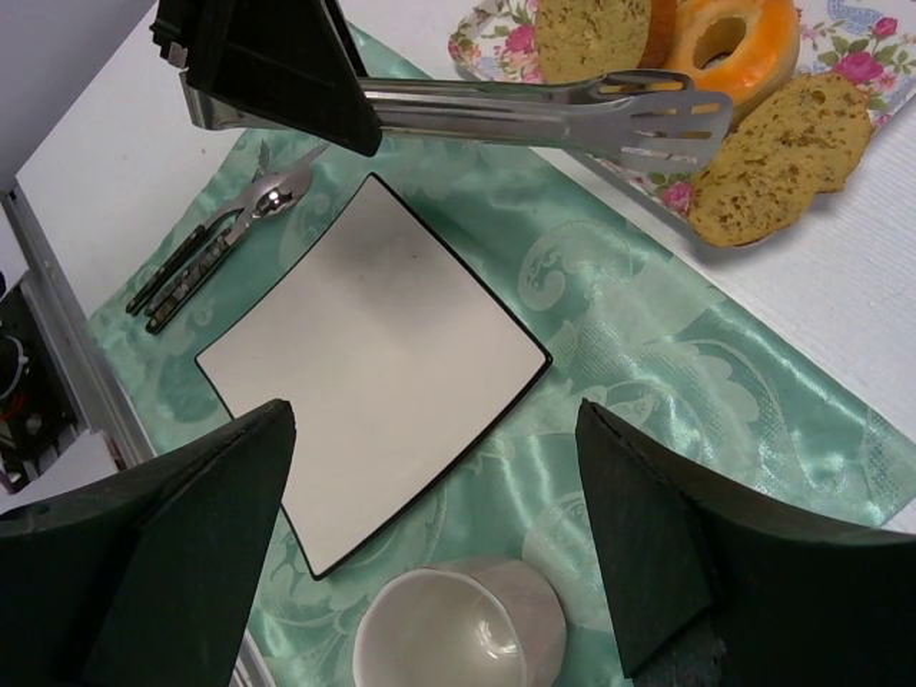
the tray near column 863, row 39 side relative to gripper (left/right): right
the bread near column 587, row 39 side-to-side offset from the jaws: right by 88 millimeters
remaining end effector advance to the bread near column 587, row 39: 303 millimeters
